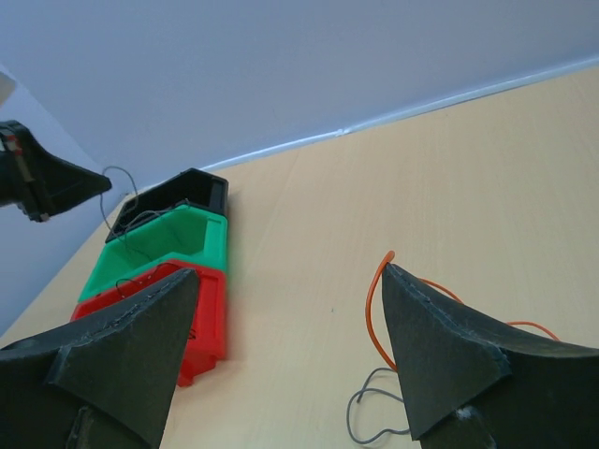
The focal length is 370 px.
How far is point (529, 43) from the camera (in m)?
0.507
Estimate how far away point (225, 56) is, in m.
0.638
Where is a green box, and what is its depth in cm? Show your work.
Position in the image: (190, 234)
Edges: (98, 260), (226, 233)
Size in pixels = √((226 - 98)² + (260 - 233)²) = 131 px
Actual size ≈ 18.3 cm
Depth = focal length · actual size / size in pixels = 370 · 18.3 / 131 = 51.7 cm
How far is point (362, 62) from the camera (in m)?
0.584
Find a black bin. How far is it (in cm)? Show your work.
Position in the image: (197, 187)
Edges: (119, 212), (228, 187)
Size in pixels = √((228 - 119)² + (212 - 187)²) = 112 px
Actual size ≈ 18.6 cm
Depth = focal length · actual size / size in pixels = 370 · 18.6 / 112 = 61.4 cm
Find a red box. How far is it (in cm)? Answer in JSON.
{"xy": [207, 343], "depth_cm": 35.6}
